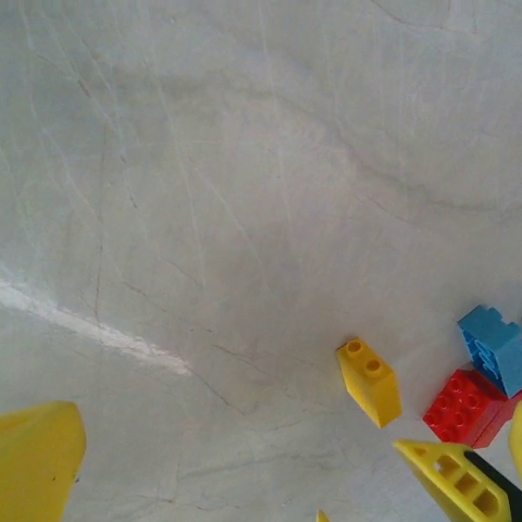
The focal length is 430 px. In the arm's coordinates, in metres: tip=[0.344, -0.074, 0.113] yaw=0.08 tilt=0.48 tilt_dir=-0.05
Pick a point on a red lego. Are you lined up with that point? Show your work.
Red lego: pixel (464, 408)
Spot straight below the gripper: (181, 247)
Error right in the picture ≈ 0.166 m
Error up in the picture ≈ -0.155 m
Picture right, in the arm's axes = (cos(yaw), sin(yaw)) = (cos(0.08), sin(0.08)) = (0.997, 0.080)
Picture up, in the arm's axes = (-sin(yaw), cos(yaw)) = (-0.080, 0.997)
Move = error right · picture right + error up · picture up = 0.166 · (0.997, 0.080) + (-0.155) · (-0.080, 0.997) = (0.178, -0.141) m
Target = tip + move = (0.344, -0.074) + (0.178, -0.141) = (0.522, -0.215) m
Distance to move = √(0.178² + (-0.141)²) = 0.227 m
Lined up (within 0.02 m)? 0.227 ≥ 0.02, so no
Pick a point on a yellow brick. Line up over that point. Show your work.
Yellow brick: pixel (370, 377)
Spot straight below the gripper: (181, 247)
Error right in the picture ≈ 0.079 m
Error up in the picture ≈ -0.083 m
Picture right, in the arm's axes = (cos(yaw), sin(yaw)) = (cos(0.08), sin(0.08)) = (0.997, 0.080)
Picture up, in the arm's axes = (-sin(yaw), cos(yaw)) = (-0.080, 0.997)
Move = error right · picture right + error up · picture up = 0.079 · (0.997, 0.080) + (-0.083) · (-0.080, 0.997) = (0.085, -0.076) m
Target = tip + move = (0.344, -0.074) + (0.085, -0.076) = (0.429, -0.150) m
Distance to move = √(0.085² + (-0.076)²) = 0.114 m
Lined up before moving (within 0.02 m)? 0.114 ≥ 0.02, so no
